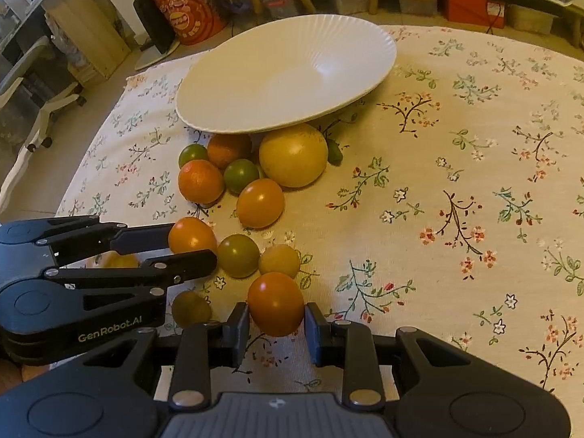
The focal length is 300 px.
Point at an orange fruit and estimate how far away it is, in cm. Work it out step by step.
Location: (201, 184)
Edges: (183, 165), (217, 199)
Span in the image = √((217 - 183)² + (199 - 165)²) = 48 px
Actual span ≈ 3.8 cm
Depth = focal length × actual span / span in the image = 300 × 3.8 / 48 = 23.8 cm
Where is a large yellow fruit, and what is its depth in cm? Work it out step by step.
Location: (293, 155)
Edges: (260, 165), (327, 149)
Span in the image = √((327 - 260)² + (165 - 149)²) = 69 px
Actual span ≈ 5.0 cm
Depth = focal length × actual span / span in the image = 300 × 5.0 / 69 = 21.7 cm
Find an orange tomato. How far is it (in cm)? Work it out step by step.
Location: (275, 299)
Edges: (259, 277), (292, 332)
Span in the image = √((292 - 259)² + (332 - 277)²) = 64 px
Actual span ≈ 3.1 cm
Depth = focal length × actual span / span in the image = 300 × 3.1 / 64 = 14.5 cm
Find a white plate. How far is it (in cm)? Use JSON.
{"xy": [290, 71], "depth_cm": 27.8}
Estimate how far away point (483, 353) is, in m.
0.13
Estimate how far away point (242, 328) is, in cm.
10.7
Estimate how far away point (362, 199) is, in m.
0.20
